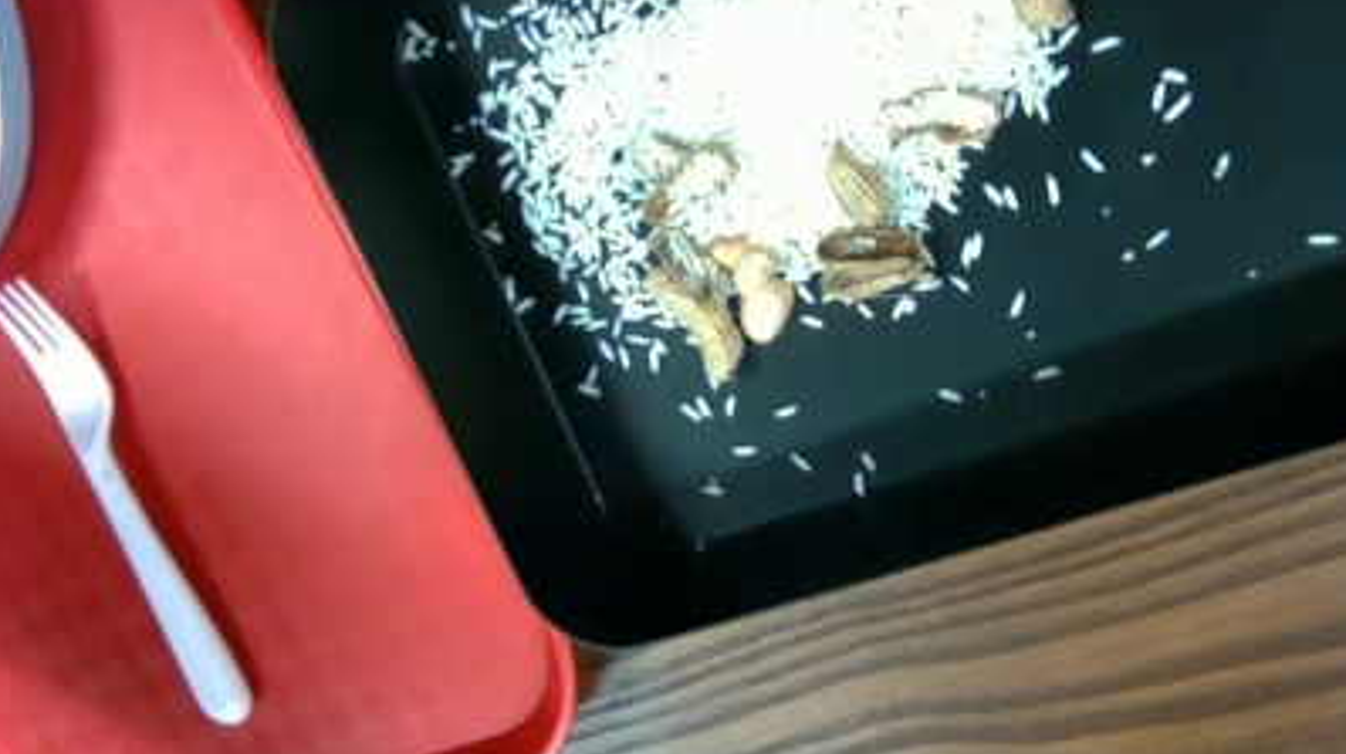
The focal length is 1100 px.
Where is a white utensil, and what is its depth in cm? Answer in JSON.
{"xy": [69, 366], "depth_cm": 34.6}
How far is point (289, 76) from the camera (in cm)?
26.3
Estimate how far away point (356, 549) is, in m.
0.344
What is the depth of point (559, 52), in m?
0.279
